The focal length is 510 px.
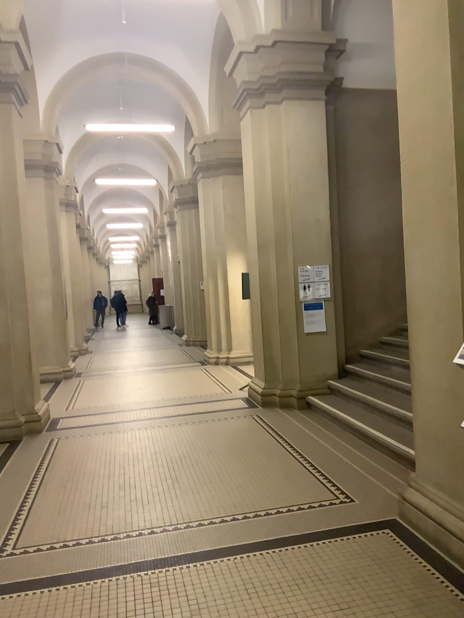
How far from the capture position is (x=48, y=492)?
162 inches

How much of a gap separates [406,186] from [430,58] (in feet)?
2.32

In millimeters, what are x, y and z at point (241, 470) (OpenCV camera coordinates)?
(92, 1447, 4398)

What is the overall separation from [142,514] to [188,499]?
0.37m

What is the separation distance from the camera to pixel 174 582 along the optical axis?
2.77 metres

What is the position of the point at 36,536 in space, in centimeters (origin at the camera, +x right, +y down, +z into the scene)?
(-129, 155, 340)

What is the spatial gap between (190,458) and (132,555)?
66.8 inches

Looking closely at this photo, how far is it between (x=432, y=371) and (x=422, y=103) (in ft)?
5.16

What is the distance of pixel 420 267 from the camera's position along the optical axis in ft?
10.2

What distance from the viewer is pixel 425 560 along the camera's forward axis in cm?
285

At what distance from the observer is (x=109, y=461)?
4.78 m

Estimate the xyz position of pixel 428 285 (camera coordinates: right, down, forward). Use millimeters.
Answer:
(1189, -105, 3098)

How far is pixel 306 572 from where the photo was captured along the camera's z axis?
2.80m

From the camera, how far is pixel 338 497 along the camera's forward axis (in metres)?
3.74

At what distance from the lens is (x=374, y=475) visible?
408cm

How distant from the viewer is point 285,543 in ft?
10.2
